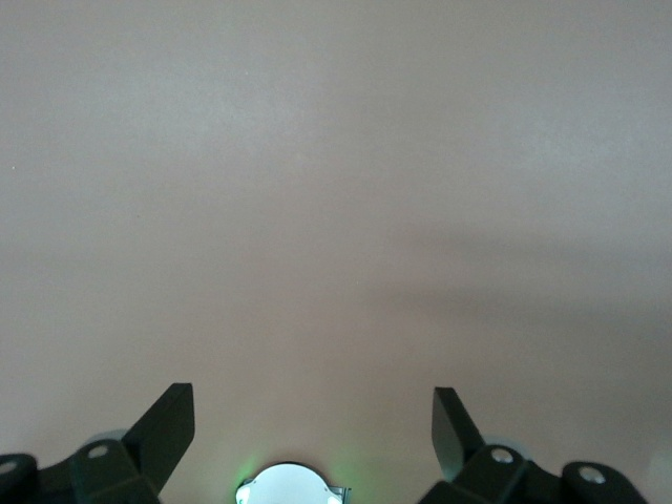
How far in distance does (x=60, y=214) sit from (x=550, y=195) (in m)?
0.742

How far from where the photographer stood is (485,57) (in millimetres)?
564

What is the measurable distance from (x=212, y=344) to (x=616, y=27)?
2.458 feet

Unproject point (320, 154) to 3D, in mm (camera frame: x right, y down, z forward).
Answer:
(-27, -149, 595)

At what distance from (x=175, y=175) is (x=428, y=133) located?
37.8cm

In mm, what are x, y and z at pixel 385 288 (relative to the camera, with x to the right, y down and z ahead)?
(72, 49, 633)

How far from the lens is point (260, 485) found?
69.4cm

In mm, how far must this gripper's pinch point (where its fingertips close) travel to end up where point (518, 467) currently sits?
85

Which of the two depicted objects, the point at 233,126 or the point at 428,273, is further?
the point at 428,273

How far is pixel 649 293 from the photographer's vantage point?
0.628 metres

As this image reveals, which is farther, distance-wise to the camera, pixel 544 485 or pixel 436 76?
pixel 436 76

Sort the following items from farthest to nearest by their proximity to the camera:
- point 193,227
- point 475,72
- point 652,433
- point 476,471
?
point 652,433 > point 193,227 > point 475,72 > point 476,471

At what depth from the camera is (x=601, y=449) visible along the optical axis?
68.2 centimetres

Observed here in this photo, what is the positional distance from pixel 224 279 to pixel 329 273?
0.540ft

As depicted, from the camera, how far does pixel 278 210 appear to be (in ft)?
2.009

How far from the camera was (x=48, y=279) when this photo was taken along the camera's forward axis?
25.20 inches

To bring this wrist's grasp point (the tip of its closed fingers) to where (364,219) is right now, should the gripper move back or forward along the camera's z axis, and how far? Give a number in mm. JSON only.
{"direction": "forward", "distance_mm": 449}

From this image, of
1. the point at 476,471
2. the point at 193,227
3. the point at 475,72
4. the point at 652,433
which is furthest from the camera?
the point at 652,433

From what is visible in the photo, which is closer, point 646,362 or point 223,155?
point 223,155

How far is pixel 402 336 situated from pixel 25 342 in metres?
0.616

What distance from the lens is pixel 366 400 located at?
0.673m

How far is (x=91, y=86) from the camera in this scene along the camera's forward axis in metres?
0.581

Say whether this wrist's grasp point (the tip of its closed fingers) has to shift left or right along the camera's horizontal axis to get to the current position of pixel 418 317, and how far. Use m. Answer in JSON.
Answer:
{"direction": "right", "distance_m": 0.135}

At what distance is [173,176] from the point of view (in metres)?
0.605

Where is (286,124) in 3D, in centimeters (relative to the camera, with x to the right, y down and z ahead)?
(-7.7, -19.1, 58.7)

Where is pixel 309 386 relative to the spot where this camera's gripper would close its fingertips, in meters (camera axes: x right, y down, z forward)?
(-0.039, 0.152, 0.505)

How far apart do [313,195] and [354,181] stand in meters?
0.064
